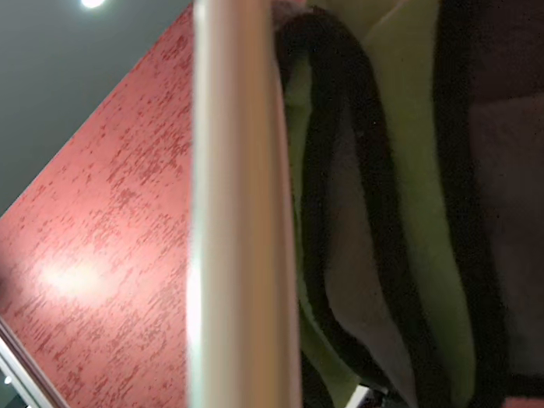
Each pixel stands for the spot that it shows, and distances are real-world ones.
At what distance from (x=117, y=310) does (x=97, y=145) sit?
0.254m

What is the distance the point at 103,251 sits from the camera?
846 millimetres

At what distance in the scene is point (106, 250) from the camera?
0.845 meters

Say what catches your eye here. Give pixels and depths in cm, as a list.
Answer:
- plate (246,258): 7.2 cm

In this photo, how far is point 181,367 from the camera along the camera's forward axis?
2.613ft

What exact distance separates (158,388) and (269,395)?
0.790m

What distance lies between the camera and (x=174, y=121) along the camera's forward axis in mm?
853

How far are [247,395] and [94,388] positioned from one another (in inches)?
33.01

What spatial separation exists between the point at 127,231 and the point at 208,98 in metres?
0.801

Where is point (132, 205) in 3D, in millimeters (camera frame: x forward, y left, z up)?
(847, 225, -5)

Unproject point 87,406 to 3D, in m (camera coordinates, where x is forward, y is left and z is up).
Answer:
(0.816, 0.292, -0.300)

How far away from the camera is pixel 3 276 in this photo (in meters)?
0.871

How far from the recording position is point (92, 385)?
819mm

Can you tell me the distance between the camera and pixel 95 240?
0.851 metres

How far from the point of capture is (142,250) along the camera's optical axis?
0.835 m
